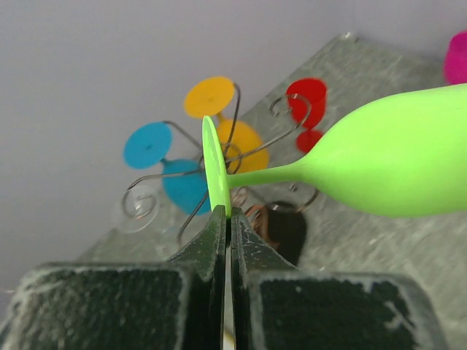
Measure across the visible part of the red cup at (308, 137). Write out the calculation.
True size ≈ 6.7 cm
Opposite edges: (298, 148), (316, 130)
Size in pixels = √((316 - 298)² + (148 - 130)²) = 25 px
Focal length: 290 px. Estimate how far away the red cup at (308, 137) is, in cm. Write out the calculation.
Distance from the camera = focal length · true size / size in pixels = 290 · 6.7 / 25 = 77.7 cm
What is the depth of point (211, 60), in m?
0.672
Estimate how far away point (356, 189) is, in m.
0.161
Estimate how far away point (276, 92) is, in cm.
84.8
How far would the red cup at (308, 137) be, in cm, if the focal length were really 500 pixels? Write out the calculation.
Distance from the camera = focal length · true size / size in pixels = 500 · 6.7 / 25 = 134.0 cm
